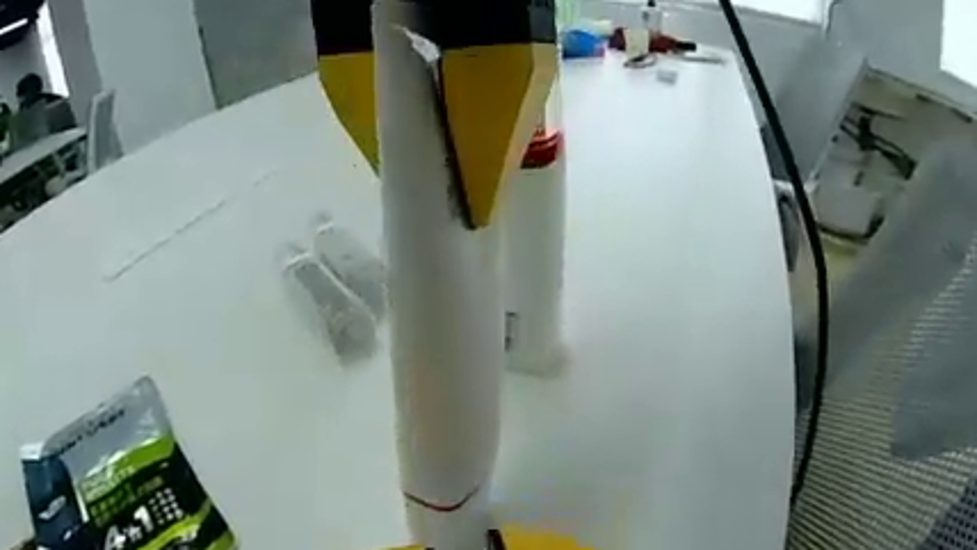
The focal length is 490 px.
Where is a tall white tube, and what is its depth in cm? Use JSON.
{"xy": [441, 263], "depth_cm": 12.3}
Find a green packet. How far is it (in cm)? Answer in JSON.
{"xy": [126, 526], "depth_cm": 19.6}
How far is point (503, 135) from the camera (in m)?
0.103
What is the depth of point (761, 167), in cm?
47.0
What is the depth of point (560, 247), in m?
0.224
